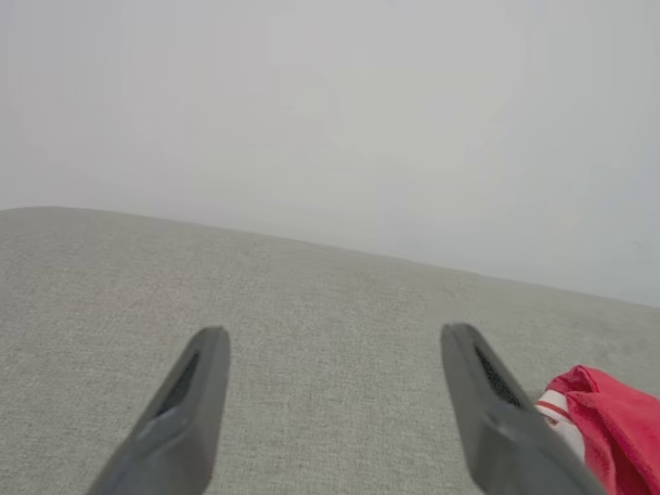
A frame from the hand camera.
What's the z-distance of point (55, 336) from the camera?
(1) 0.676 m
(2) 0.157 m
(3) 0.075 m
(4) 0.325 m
(4) 0.325 m
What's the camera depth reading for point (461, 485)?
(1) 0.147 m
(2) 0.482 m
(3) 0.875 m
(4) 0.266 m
(4) 0.266 m
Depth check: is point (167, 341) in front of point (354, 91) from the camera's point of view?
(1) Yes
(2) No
(1) Yes
